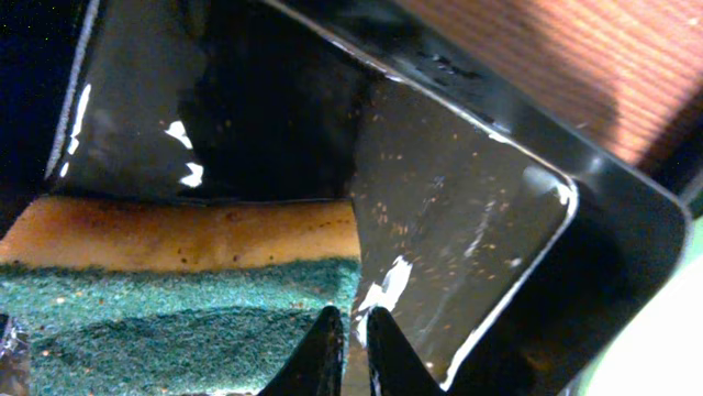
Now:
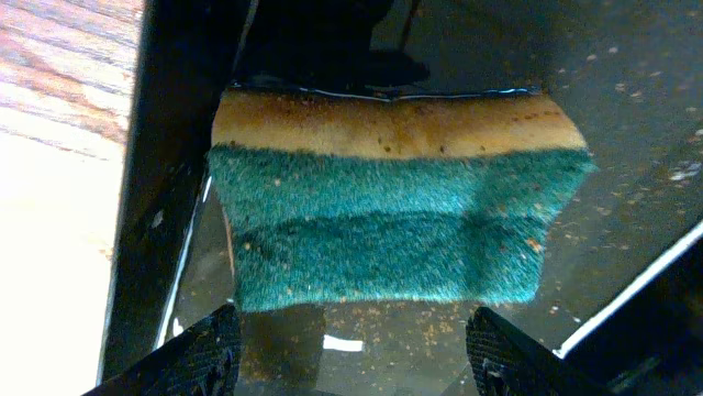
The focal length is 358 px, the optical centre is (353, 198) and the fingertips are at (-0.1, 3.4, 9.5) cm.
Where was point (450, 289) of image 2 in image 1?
[259, 379]
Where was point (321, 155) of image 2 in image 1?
[110, 271]
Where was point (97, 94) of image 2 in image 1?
out of view
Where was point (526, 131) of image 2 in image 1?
[315, 240]
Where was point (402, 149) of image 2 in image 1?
[200, 258]
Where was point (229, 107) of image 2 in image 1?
[27, 222]
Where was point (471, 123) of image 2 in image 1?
[271, 231]
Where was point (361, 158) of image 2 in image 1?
[155, 271]
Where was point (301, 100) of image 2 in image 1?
[113, 209]
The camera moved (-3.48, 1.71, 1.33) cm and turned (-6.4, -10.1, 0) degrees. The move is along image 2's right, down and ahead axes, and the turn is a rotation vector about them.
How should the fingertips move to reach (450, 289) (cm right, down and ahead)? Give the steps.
Match in image 1: (259, 379)
Lens distortion: small
Corrected for the turn = (259, 379) rotated by (6.4, 10.1, 0) degrees = (327, 327)
Parallax in x = 327 - 450 = -123 px
Pixels from centre = 327 - 353 = -26 px
Depth = (focal length * move right - pixels from centre * move ahead) / parallax = (358 * (-3.48) - (-26) * 1.33) / (-123) = (-1245.84 - (-34.58)) / (-123) = -1211.26 / (-123) = 9.8 cm
Right of the camera = (x - centre x) * depth / focal length = (450 - 353) * 9.8 / 358 = 2.7 cm
Down from the camera = (y - centre y) * depth / focal length = (289 - 198) * 9.8 / 358 = 2.5 cm
From the fingertips = (right, down, depth) - fingertips = (2.7, 2.5, 9.8) - (-0.1, 3.4, 9.5) = (2.8, -0.9, 0.3) cm
If I closed now, would that point be between the fingertips? maybe
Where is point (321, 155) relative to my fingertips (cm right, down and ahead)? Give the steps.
Match in image 1: (110, 271)
Lens distortion: small
Corrected for the turn = (110, 271) rotated by (6.4, 10.1, 0) degrees = (196, 225)
Parallax in x = 196 - 321 = -125 px
Pixels from centre = 196 - 353 = -157 px
Depth = (focal length * move right - pixels from centre * move ahead) / parallax = (358 * (-3.48) - (-157) * 1.33) / (-125) = (-1245.84 - (-208.81)) / (-125) = -1037.03 / (-125) = 8.3 cm
Right of the camera = (x - centre x) * depth / focal length = (321 - 353) * 8.3 / 358 = -0.7 cm
Down from the camera = (y - centre y) * depth / focal length = (155 - 198) * 8.3 / 358 = -1.0 cm
From the fingertips = (right, down, depth) - fingertips = (-0.7, -1.0, 8.3) - (-0.1, 3.4, 9.5) = (-0.6, -4.4, -1.2) cm
If I closed now, would that point be between the fingertips? no
